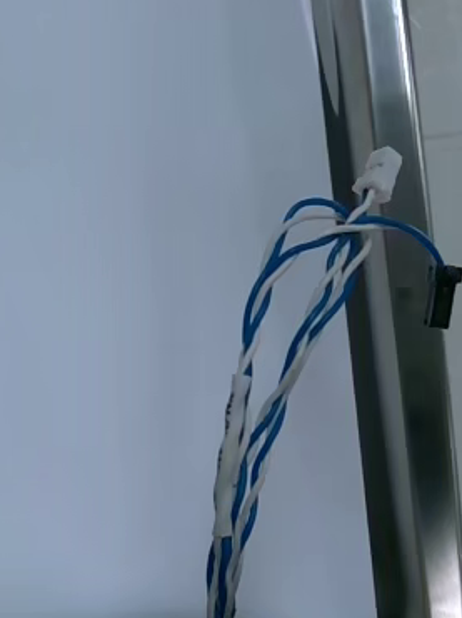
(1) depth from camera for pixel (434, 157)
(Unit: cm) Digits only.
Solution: 19.6
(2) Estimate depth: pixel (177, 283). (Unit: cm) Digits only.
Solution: 20.3
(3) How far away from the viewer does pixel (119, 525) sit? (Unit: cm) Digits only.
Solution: 20.5
